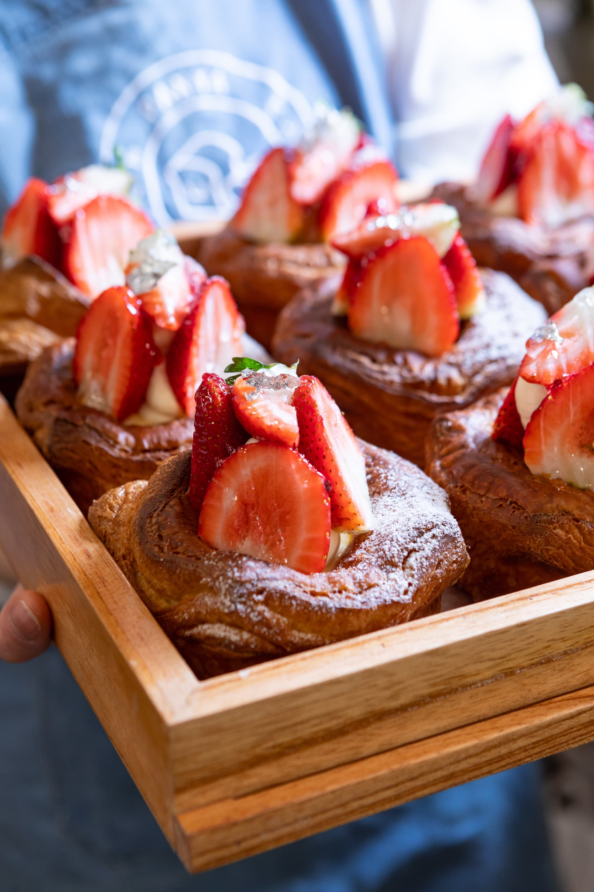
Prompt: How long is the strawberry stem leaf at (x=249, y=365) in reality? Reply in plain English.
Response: Tip to tip, the strawberry stem leaf at (x=249, y=365) measures about 0.8 inches.

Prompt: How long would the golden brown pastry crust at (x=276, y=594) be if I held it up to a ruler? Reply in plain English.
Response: From one end to the other, the golden brown pastry crust at (x=276, y=594) is roughly 3.4 inches.

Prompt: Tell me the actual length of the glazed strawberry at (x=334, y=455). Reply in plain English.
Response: Along its longest axis, the glazed strawberry at (x=334, y=455) measures 1.7 inches.

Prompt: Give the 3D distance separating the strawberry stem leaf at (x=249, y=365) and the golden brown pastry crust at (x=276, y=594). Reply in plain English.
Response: Taking depth into account, the strawberry stem leaf at (x=249, y=365) and the golden brown pastry crust at (x=276, y=594) are 2.6 inches apart.

